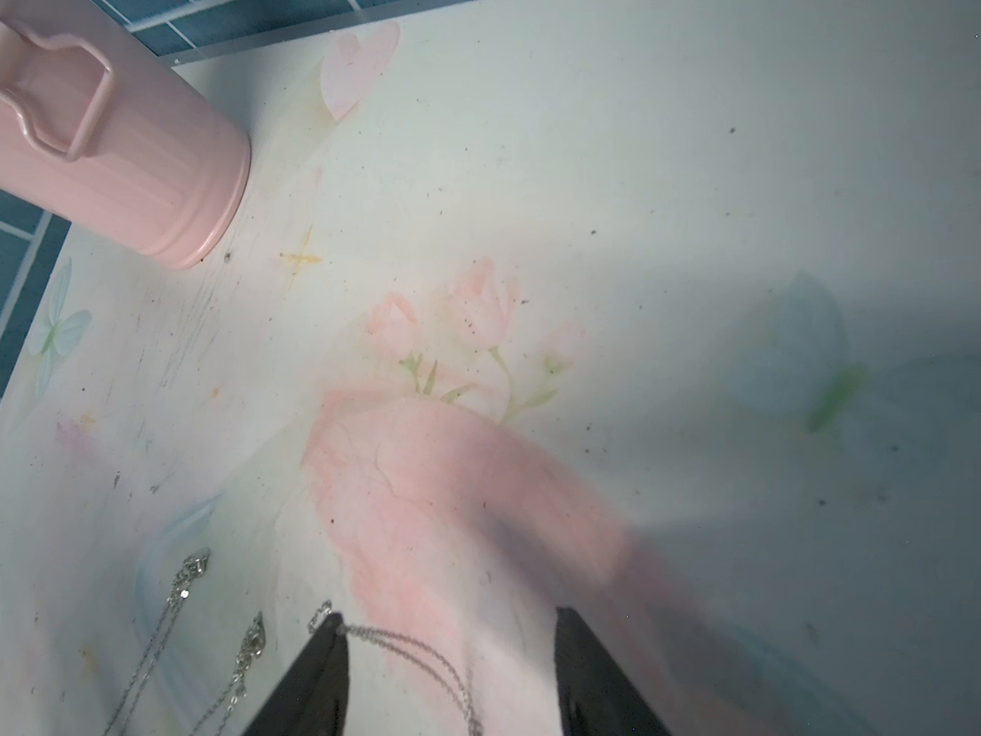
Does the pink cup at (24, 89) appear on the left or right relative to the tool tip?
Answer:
left
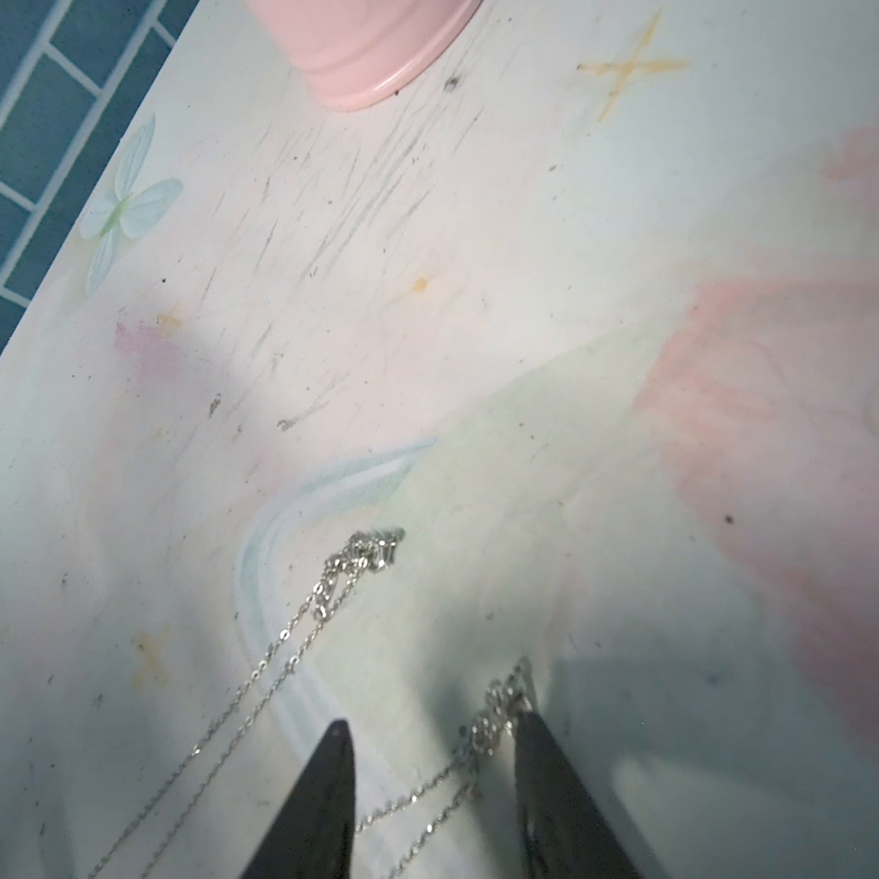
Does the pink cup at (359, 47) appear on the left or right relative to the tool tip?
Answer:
left
